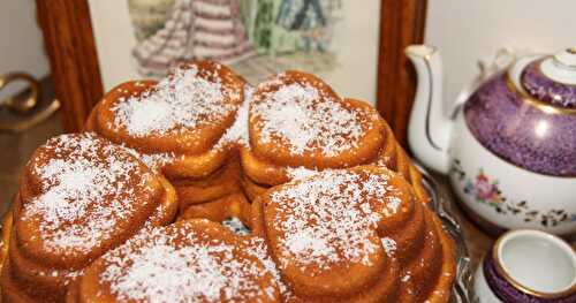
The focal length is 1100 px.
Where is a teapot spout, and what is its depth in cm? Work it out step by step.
Location: (429, 111)
Edge pixels: (423, 45), (434, 169)
Span in the image = sqrt((434 - 423)^2 + (169 - 45)^2) = 124 px
True span ≈ 8.5 cm
Distance from the camera = focal length * true span / span in the image = 1100 * 8.5 / 124 = 75.4 cm
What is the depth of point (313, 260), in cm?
55.9
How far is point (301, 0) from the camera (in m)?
0.752
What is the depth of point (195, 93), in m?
0.652
